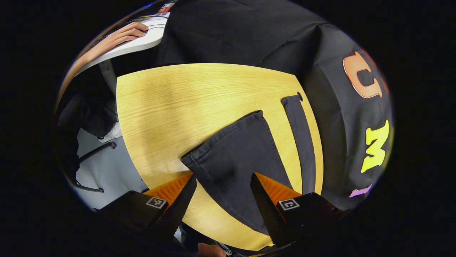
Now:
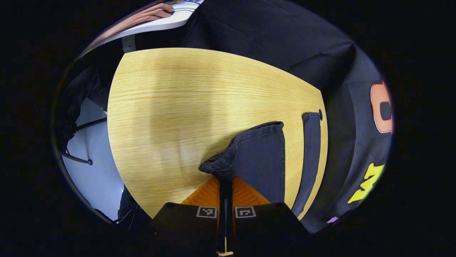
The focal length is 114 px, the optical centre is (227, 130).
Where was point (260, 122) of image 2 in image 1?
[244, 114]
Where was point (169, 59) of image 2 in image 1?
[160, 78]
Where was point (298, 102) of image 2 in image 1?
[275, 90]
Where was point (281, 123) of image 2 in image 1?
[260, 111]
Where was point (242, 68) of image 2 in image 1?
[220, 74]
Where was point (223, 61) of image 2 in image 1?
[203, 71]
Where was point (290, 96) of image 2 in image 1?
[266, 87]
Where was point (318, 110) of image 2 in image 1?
[296, 93]
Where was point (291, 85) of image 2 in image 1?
[265, 78]
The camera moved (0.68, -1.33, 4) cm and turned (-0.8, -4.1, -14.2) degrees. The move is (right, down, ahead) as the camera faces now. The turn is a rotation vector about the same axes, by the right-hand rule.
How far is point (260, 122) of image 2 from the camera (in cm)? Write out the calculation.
In image 1: (244, 114)
Lens distortion: small
With the camera's turn undone = (244, 114) rotated by (0.8, 4.1, 14.2) degrees = (256, 118)
Shift in x = 256 - 260 = -4 px, too small to triangulate
Estimated depth ≈ 17.9 cm
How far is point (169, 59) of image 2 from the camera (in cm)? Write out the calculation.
In image 1: (160, 78)
Lens distortion: too large to triangulate
Estimated depth ≈ 11.1 cm
